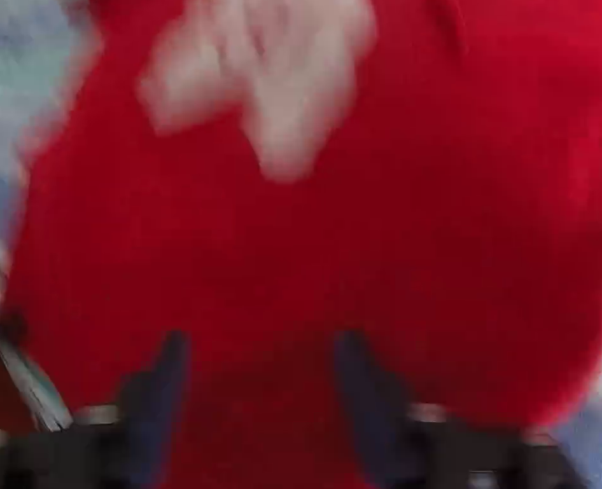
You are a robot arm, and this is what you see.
camera distance pixel <182, 77> minus pixel <333, 458> - 6.2 cm.
range to pixel <275, 42> - 16.0 cm.
pixel <78, 87> camera range - 21.0 cm.
pixel <394, 395> z distance from camera - 8.6 cm.
greater camera distance (pixel <143, 386>, pixel <266, 20>) - Pixel <266, 20>.
